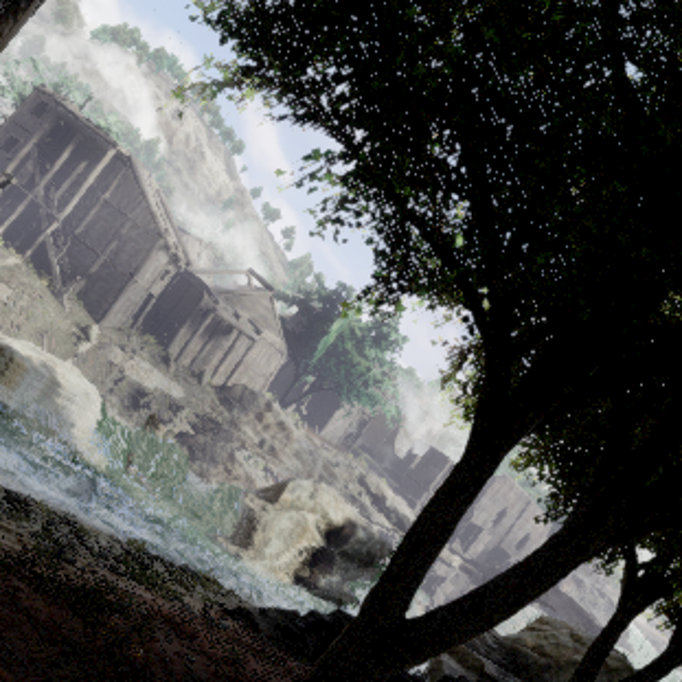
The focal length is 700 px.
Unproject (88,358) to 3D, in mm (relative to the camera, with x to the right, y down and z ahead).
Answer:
(-13187, 955, 34907)

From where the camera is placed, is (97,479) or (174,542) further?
(174,542)

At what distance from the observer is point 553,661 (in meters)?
23.1

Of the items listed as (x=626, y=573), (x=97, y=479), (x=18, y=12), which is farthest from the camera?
(x=97, y=479)

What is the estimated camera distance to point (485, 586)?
6925mm

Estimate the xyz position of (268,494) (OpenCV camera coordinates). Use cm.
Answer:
(-289, 593, 2662)

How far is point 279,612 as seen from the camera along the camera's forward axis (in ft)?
36.9

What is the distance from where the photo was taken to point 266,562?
84.1ft

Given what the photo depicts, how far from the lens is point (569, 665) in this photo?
22515 millimetres

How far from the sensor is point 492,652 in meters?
23.2

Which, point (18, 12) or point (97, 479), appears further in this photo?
point (97, 479)

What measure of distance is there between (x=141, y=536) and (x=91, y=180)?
30.0 metres

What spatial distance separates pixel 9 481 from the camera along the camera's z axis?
12.1m

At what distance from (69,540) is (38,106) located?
38.5 meters

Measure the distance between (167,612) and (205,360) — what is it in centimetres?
4352

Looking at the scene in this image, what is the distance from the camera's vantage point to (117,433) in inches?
898

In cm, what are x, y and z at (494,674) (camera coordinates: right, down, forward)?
(406, 917, 1980)

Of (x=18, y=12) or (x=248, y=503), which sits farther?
(x=248, y=503)

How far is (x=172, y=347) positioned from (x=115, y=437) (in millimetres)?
26362

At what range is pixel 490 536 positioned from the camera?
257 feet

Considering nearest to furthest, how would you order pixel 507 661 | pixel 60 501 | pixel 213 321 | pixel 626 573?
1. pixel 60 501
2. pixel 626 573
3. pixel 507 661
4. pixel 213 321

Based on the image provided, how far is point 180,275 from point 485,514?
47.4 meters

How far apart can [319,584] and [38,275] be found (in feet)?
77.1
